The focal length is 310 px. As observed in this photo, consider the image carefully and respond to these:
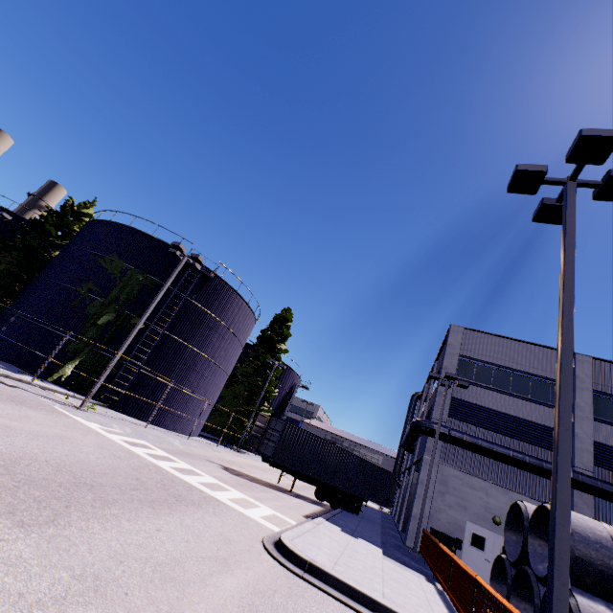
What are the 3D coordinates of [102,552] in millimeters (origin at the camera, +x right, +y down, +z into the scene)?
(-3041, 3654, 4559)

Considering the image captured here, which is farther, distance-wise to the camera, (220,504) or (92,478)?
(220,504)

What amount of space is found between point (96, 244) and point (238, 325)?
12.8 meters

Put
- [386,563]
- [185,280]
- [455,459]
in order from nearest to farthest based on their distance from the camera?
1. [386,563]
2. [455,459]
3. [185,280]

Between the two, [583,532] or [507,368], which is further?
[507,368]

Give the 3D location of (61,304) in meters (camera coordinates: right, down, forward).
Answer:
(-17.00, -0.17, 21.30)

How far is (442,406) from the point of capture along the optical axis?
19.5m

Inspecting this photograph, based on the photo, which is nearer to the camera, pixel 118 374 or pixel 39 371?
pixel 39 371

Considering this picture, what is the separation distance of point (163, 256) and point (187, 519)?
2060 cm

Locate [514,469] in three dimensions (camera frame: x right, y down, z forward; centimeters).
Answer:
(1278, 1002, 1880)

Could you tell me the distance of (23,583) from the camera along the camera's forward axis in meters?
3.36

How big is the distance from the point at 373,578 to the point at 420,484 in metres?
12.8

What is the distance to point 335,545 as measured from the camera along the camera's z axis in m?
9.98

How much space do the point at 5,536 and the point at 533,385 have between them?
26.0m

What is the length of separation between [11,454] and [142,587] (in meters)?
4.82

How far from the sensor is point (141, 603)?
385cm

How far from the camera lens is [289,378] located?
44719 millimetres

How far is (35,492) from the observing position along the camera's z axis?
5434 millimetres

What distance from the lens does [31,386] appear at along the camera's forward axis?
15.5 metres

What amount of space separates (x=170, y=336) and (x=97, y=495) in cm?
1769

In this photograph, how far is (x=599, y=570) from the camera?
7516mm

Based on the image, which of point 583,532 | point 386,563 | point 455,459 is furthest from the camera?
point 455,459

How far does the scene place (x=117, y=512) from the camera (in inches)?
239
